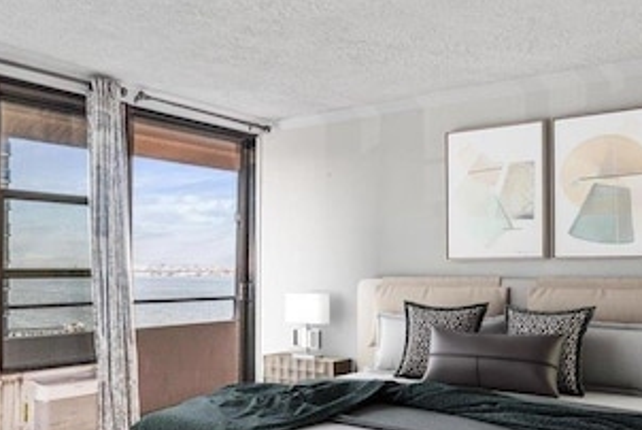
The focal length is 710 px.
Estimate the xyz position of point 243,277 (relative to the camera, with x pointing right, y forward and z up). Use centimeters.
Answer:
(-67, 594, -53)

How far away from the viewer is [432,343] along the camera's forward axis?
13.5 feet

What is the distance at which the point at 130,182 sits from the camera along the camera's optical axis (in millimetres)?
4810

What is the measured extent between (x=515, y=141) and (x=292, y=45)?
5.72 feet

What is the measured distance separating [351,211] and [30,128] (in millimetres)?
2514

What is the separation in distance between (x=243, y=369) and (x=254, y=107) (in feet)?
7.13

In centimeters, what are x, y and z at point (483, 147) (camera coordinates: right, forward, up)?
(105, 510, 44)

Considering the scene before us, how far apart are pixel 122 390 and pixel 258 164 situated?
2393 millimetres

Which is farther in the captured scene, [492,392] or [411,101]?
[411,101]

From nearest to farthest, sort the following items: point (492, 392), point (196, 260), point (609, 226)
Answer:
point (492, 392)
point (609, 226)
point (196, 260)

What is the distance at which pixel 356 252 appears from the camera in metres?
5.59

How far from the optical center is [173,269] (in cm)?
535

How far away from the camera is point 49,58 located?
13.6 feet

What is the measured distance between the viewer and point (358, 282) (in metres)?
5.55

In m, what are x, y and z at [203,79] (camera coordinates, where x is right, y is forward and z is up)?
(-0.80, 4.71, 0.90)

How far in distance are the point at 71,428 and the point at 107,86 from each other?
2247 mm

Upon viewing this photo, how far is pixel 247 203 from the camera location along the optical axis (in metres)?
6.03

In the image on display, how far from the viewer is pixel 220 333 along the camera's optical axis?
577 cm

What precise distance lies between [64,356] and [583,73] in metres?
3.70

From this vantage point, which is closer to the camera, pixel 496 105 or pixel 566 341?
pixel 566 341

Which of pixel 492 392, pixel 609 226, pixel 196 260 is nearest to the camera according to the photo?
pixel 492 392

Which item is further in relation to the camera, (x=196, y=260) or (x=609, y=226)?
(x=196, y=260)

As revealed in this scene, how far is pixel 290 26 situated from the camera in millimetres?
3776
